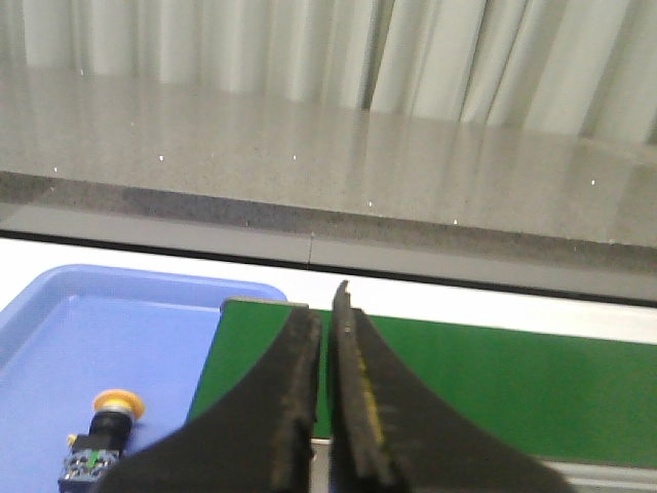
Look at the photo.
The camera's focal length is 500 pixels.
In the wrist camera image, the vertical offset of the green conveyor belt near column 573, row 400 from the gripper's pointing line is 19.9 centimeters down.
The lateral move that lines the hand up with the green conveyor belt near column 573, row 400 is 19.7 centimeters right.
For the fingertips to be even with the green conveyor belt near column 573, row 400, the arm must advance 23.1 centimeters.
